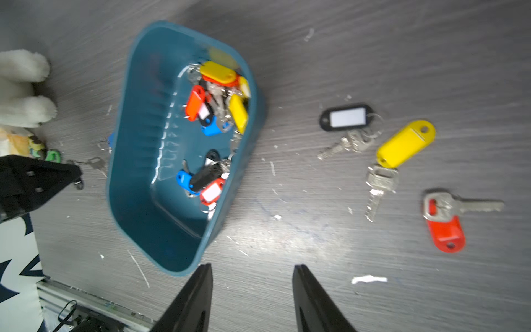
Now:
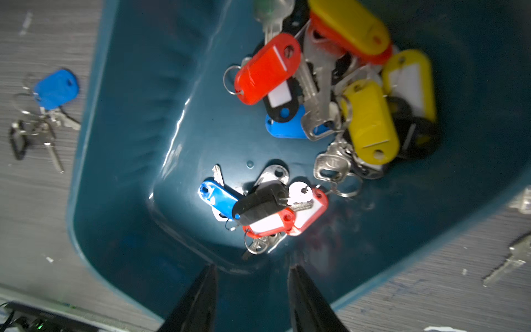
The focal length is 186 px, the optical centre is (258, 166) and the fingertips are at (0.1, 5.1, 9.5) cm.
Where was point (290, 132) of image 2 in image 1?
[213, 131]
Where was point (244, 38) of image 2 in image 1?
[186, 92]
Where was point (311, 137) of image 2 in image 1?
[223, 130]
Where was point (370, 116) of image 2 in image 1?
[236, 109]
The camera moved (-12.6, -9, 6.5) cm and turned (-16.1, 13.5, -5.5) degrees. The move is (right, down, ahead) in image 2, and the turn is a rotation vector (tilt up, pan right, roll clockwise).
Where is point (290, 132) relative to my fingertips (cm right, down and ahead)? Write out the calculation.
Match in image 1: (213, 131)
Lens distortion: small
With the camera's turn undone = (213, 131) rotated by (16.1, -13.5, 5.5) degrees = (162, 58)
Shift in x = 162 - 290 = -128 px
Pixels from centre = 162 - 258 = -96 px
Depth = (focal length · move right - pixels from centre · move ahead) / shift = (186 · (-12.6) - (-96) · 6.5) / (-128) = (-2343.6 - (-624)) / (-128) = -1719.6 / (-128) = 13.4 cm
Right of the camera = (x - centre x) · depth / focal length = (290 - 258) · 13.4 / 186 = 2.3 cm
Down from the camera = (y - centre y) · depth / focal length = (132 - 166) · 13.4 / 186 = -2.4 cm
From the fingertips = (right, down, depth) - fingertips = (2.3, -2.4, 13.4) - (0.1, 5.1, 9.5) = (2.2, -7.5, 3.9) cm
Between the fingers? no
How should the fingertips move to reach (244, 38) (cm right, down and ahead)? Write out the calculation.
Match in image 1: (186, 92)
Lens distortion: small
With the camera's turn undone = (186, 92) rotated by (16.1, -13.5, 5.5) degrees = (121, -9)
Shift in x = 121 - 244 = -123 px
Pixels from centre = 121 - 258 = -137 px
Depth = (focal length · move right - pixels from centre · move ahead) / shift = (186 · (-12.6) - (-137) · 6.5) / (-123) = (-2343.6 - (-890.5)) / (-123) = -1453.1 / (-123) = 11.8 cm
Right of the camera ≈ -0.9 cm
Down from the camera ≈ -7.6 cm
From the fingertips = (right, down, depth) - fingertips = (-0.9, -7.6, 11.8) - (0.1, 5.1, 9.5) = (-1.0, -12.7, 2.3) cm
Between the fingers? no
